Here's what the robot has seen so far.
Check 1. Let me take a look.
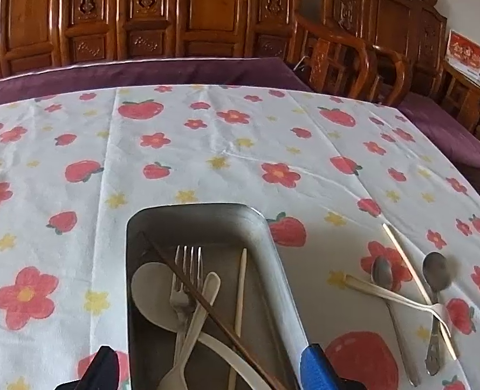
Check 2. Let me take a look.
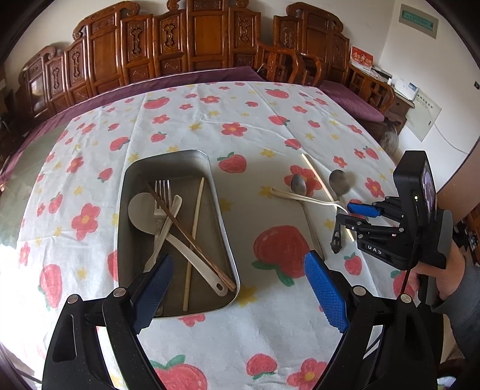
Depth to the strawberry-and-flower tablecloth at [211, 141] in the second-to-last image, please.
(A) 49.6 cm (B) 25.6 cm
A
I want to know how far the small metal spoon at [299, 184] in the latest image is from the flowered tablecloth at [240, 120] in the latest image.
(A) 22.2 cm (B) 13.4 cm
A
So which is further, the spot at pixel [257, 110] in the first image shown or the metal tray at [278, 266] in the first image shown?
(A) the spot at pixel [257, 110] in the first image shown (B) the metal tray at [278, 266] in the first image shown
A
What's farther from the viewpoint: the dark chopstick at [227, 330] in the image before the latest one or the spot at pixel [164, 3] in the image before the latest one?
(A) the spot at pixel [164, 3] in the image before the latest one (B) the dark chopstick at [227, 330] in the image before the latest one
A
